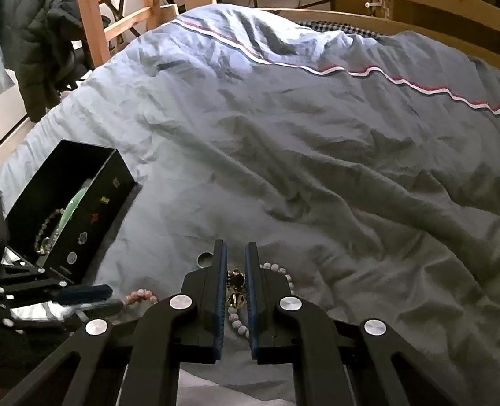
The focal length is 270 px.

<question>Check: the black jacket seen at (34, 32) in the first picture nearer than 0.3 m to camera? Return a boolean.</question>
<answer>false</answer>
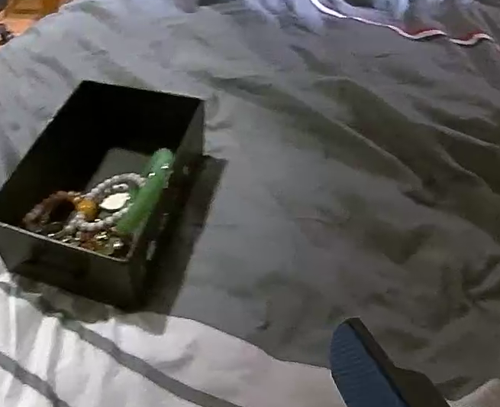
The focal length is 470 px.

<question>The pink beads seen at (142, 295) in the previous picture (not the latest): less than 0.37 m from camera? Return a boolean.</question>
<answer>true</answer>
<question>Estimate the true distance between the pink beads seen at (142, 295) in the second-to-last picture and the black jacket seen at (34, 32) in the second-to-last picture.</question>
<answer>Estimated: 1.383 m.</answer>
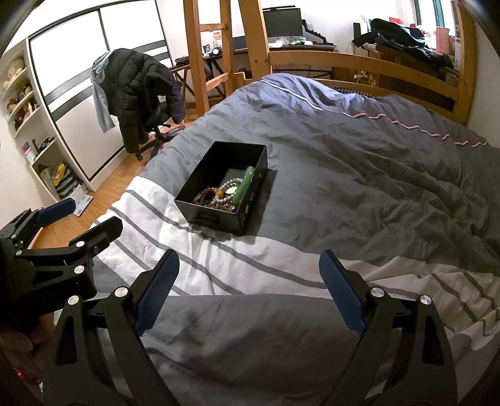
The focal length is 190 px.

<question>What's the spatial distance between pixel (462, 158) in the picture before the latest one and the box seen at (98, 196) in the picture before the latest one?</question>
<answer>0.338 m or so.</answer>
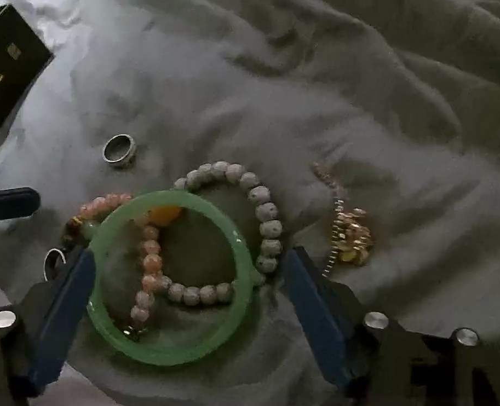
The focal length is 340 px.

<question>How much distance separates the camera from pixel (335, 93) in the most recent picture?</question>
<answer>That's 0.162 m.</answer>
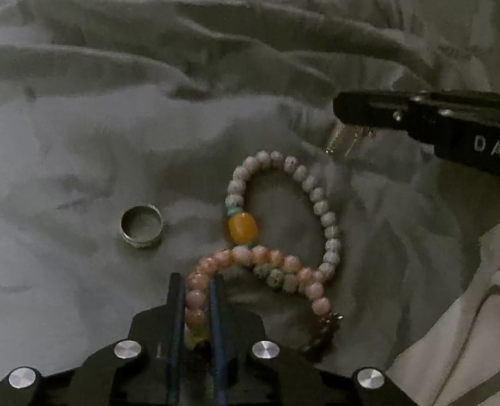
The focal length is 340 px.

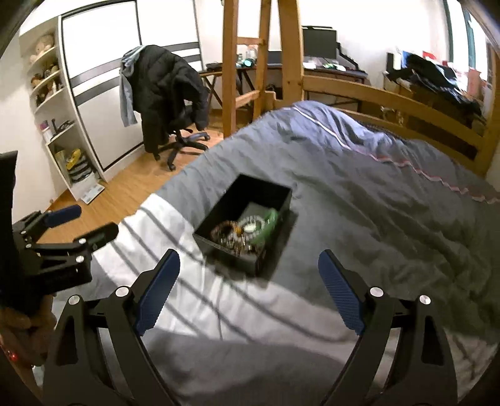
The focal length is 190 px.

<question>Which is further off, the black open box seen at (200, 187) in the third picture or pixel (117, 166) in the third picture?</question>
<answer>That would be pixel (117, 166) in the third picture.</answer>
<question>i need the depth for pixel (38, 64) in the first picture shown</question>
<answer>Its depth is about 0.919 m.</answer>
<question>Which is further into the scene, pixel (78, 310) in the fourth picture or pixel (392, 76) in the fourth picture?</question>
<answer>Pixel (392, 76) in the fourth picture sits farther back.</answer>
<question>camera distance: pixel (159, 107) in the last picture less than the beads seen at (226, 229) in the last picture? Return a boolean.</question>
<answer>false</answer>
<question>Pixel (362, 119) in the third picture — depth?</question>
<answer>Close to 0.481 m.</answer>
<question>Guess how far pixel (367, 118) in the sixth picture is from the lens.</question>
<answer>It's about 0.701 m away.</answer>
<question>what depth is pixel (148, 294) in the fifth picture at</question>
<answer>It's about 0.127 m away.</answer>
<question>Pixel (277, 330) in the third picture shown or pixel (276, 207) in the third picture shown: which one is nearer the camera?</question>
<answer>Pretty sure it's pixel (277, 330) in the third picture shown.</answer>
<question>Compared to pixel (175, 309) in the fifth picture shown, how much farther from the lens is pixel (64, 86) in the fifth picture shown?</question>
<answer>By about 0.063 m.</answer>
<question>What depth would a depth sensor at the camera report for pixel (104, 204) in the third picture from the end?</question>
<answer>0.159 m or so.</answer>
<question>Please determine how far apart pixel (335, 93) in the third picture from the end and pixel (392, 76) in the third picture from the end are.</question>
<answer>roughly 0.031 m</answer>
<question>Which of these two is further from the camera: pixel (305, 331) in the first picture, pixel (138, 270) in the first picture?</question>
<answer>Pixel (138, 270) in the first picture is further away.</answer>
